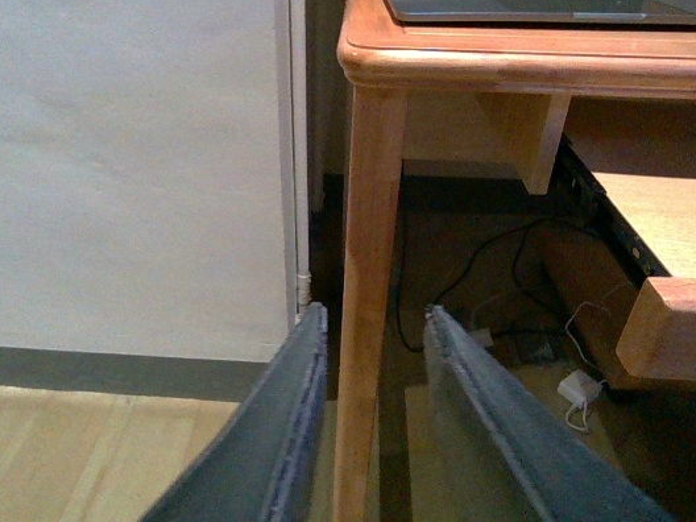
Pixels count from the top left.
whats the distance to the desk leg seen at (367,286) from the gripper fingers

35.2 cm.

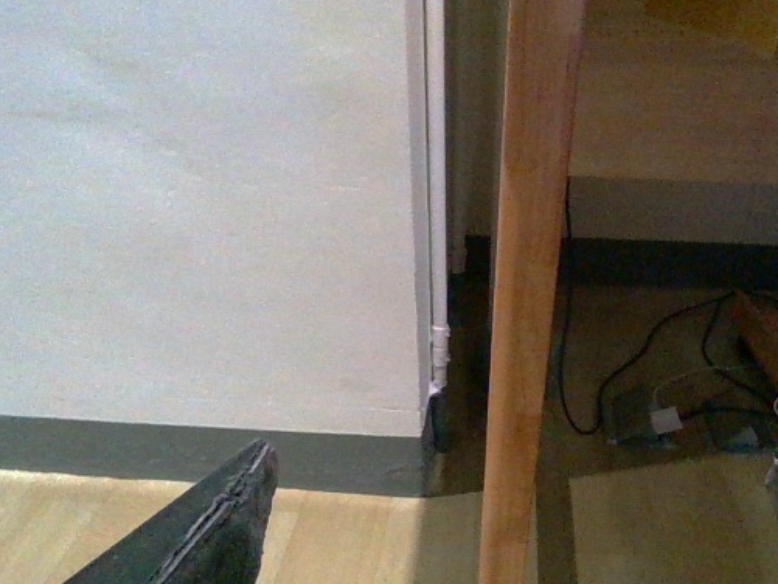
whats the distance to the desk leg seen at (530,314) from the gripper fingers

30.1 cm.

